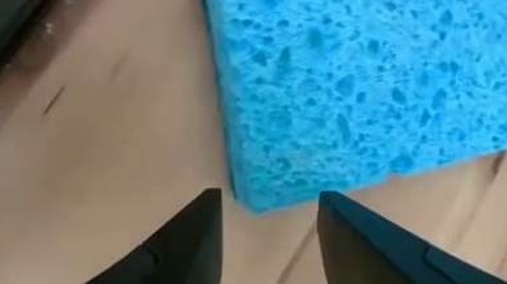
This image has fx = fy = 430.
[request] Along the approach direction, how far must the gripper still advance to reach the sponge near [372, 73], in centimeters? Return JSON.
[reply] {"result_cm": 1.3}
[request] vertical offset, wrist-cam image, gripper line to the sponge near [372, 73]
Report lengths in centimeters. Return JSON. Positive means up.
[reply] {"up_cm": 3.3}
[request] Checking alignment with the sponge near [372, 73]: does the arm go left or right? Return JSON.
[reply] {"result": "right"}
